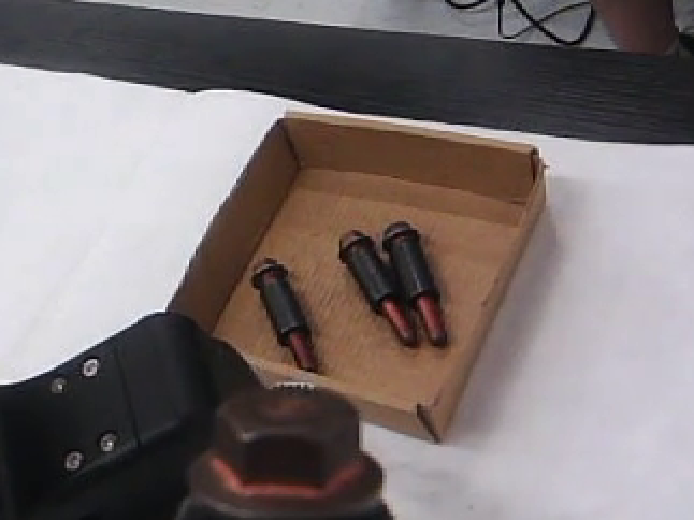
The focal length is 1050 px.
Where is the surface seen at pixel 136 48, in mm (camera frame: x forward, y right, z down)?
(740, -149, -150)

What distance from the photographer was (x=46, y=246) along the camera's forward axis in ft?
2.144

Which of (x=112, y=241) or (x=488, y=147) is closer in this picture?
(x=488, y=147)

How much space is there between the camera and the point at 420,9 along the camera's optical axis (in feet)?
5.592

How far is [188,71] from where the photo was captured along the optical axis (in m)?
0.712

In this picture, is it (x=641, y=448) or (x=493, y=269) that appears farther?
(x=493, y=269)

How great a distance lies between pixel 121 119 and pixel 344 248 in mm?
219

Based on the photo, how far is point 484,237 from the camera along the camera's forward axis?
56.3 centimetres

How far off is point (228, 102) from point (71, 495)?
0.435 m

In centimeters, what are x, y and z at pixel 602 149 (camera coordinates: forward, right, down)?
(57.7, 13.7, -5.9)

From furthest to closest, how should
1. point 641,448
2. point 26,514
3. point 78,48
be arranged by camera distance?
1. point 78,48
2. point 641,448
3. point 26,514

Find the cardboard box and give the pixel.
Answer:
(338, 379)

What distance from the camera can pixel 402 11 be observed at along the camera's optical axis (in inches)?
67.37

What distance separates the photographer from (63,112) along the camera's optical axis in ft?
2.364

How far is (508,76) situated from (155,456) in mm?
416

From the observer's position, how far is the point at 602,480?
1.562 ft

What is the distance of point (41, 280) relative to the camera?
0.638 metres

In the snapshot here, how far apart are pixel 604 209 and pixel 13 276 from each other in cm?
35.6
